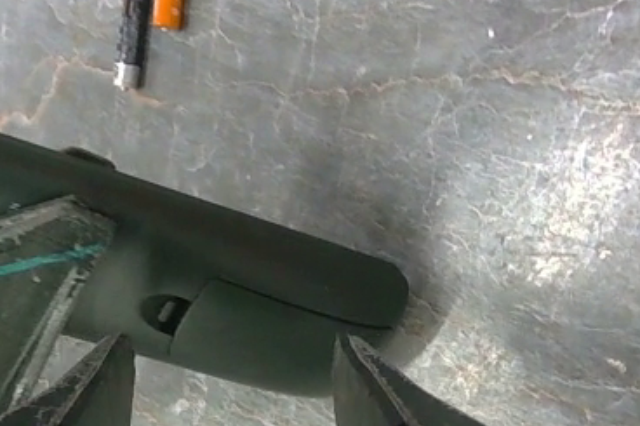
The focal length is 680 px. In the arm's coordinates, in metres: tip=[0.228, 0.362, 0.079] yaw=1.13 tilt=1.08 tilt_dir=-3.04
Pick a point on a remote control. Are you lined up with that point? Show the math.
Remote control: at (261, 305)
Where the gripper would land if it went straight down: (319, 336)
Error right in the picture ≈ -0.007 m
Error up in the picture ≈ 0.009 m
Picture right, in the arm's axes = (cos(yaw), sin(yaw)) = (cos(1.13), sin(1.13)) = (0.427, 0.904)
Picture up, in the arm's axes = (-sin(yaw), cos(yaw)) = (-0.904, 0.427)
Move = error right × picture right + error up × picture up = -0.007 × (0.427, 0.904) + 0.009 × (-0.904, 0.427) = (-0.011, -0.002) m
Target = tip + move = (0.228, 0.362) + (-0.011, -0.002) = (0.217, 0.360) m
Length of the move = √((-0.011)² + (-0.002)²) = 0.011 m
Lined up (within 0.02 m)? 0.011 < 0.02, so yes
